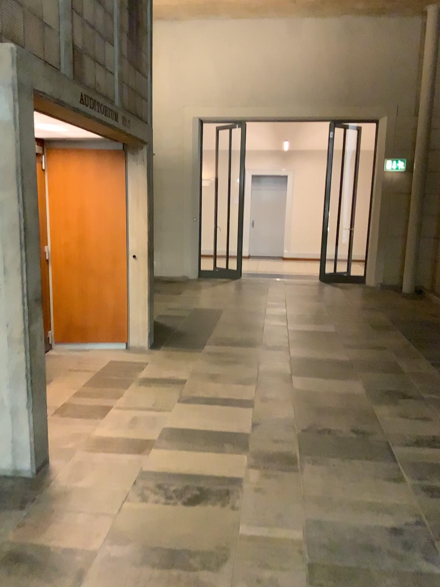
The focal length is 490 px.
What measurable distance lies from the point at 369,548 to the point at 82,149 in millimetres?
3978

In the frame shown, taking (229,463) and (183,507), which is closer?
(183,507)

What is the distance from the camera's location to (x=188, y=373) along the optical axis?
4.41m

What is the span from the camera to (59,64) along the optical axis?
3.40 metres

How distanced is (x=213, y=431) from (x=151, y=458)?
0.53 meters

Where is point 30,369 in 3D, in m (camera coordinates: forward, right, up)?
(2.66, -1.03, -0.45)

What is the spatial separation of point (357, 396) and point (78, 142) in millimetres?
3295

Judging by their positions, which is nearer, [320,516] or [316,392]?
[320,516]

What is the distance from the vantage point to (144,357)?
15.9ft

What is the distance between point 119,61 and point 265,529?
419cm

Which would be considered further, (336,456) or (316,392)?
(316,392)

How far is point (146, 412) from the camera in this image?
11.8 feet

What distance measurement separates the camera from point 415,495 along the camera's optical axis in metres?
2.63

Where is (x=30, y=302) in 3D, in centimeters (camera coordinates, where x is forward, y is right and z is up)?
(262, -101, -8)

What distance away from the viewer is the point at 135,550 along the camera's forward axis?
2.16m

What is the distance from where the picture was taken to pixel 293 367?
4.63m

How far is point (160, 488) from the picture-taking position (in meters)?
2.64

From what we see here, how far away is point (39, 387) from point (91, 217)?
8.21 ft

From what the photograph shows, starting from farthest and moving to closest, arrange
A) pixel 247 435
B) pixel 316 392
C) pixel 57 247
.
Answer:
pixel 57 247 → pixel 316 392 → pixel 247 435

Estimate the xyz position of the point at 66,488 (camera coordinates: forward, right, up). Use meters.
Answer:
(2.62, -0.82, -1.08)

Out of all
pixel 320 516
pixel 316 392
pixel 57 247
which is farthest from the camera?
pixel 57 247

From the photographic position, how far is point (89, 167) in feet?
15.8

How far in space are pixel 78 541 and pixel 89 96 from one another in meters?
2.69
